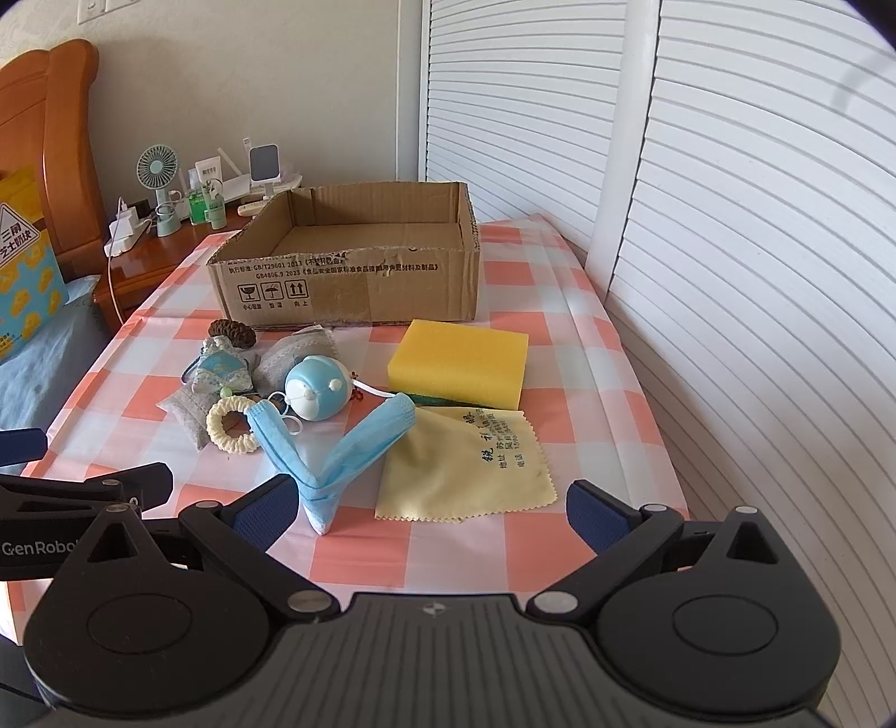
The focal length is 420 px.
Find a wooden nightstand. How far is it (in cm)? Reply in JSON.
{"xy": [138, 271], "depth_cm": 63.1}
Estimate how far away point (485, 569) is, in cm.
21.8
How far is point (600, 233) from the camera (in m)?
0.47
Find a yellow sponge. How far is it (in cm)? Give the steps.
Position in the image: (455, 362)
Edge pixels: (394, 354), (523, 373)
Size in pixels = sqrt((523 - 394)^2 + (373 - 354)^2) = 130 px
Physical size ≈ 9.8 cm
Depth = focal length * physical size / size in pixels = 420 * 9.8 / 130 = 31.7 cm
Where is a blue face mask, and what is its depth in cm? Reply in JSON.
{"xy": [390, 420], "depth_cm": 25.4}
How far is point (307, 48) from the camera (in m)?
0.76
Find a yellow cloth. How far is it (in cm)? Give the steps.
Position in the image: (462, 463)
Edge pixels: (385, 464), (546, 464)
Size in pixels = 546 - 385 = 161 px
Physical size ≈ 10.8 cm
Depth = focal length * physical size / size in pixels = 420 * 10.8 / 161 = 28.2 cm
